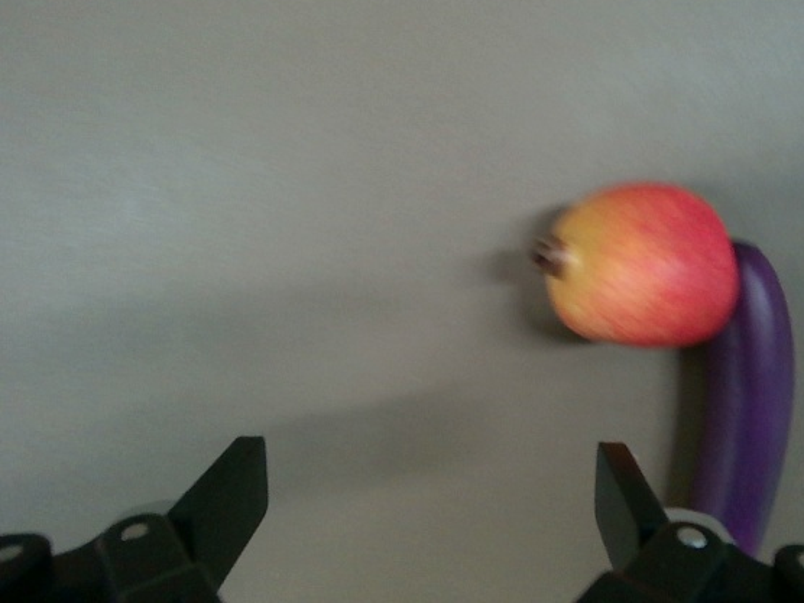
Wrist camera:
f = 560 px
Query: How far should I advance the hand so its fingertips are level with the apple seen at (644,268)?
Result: Something like 55 millimeters.
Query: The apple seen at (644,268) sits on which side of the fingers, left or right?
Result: right
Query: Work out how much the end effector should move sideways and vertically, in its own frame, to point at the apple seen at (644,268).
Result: Move the gripper 78 millimeters right and 55 millimeters up.
